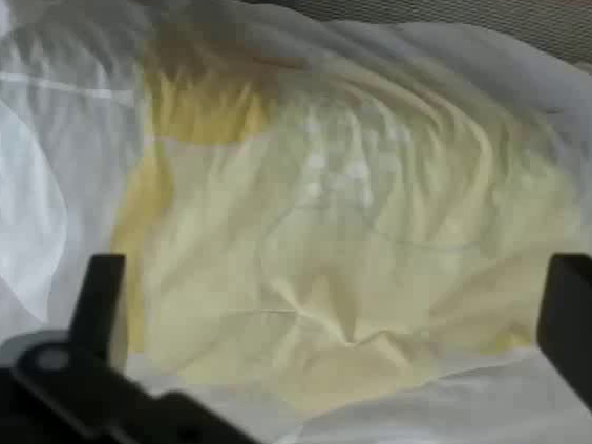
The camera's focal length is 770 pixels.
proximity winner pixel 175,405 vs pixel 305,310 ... Pixel 175,405
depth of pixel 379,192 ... 62.3cm
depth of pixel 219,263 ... 59.9cm
